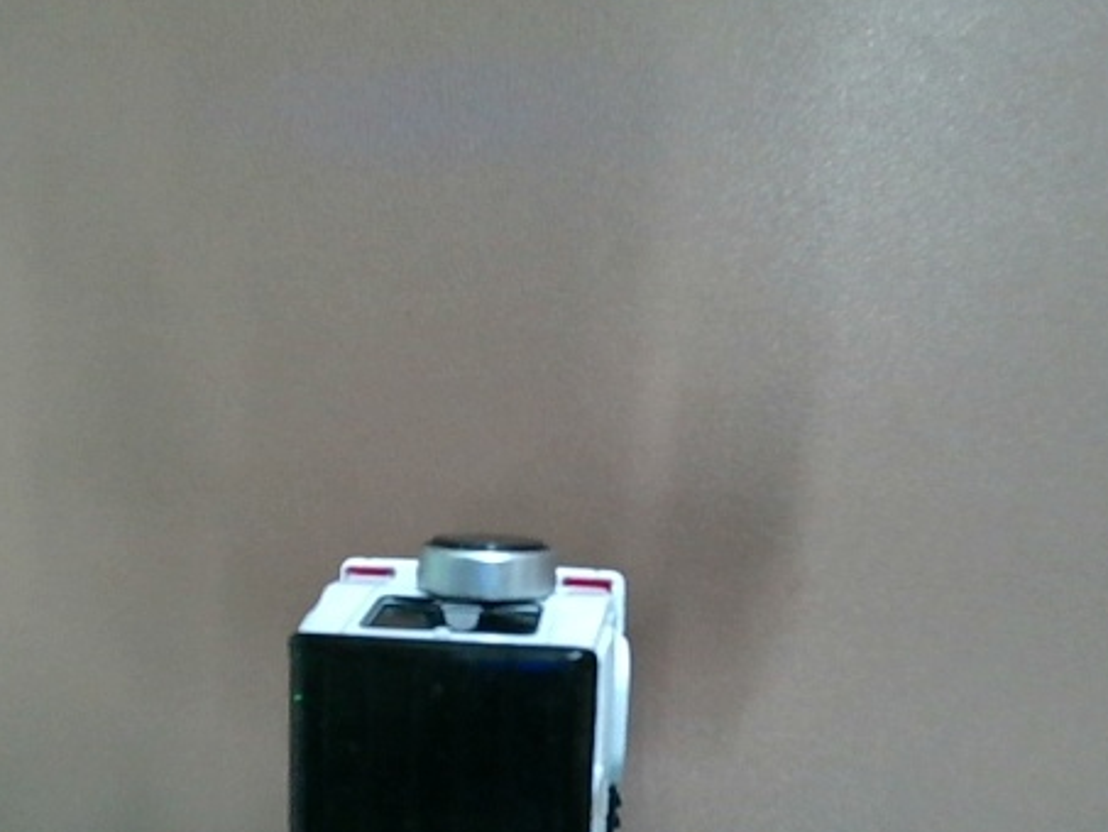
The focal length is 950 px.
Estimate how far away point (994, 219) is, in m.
0.156
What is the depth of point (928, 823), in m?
0.168
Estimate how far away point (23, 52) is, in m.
0.168
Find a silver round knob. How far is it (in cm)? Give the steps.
Pixel: (495, 568)
Opposite edges: (419, 562), (553, 574)
Apparent span = √((553 − 419)² + (574 − 562)²) = 135 px
Real span ≈ 2.0 cm
Depth = focal length × real span ÷ apparent span = 950 × 2.0 ÷ 135 = 14.1 cm
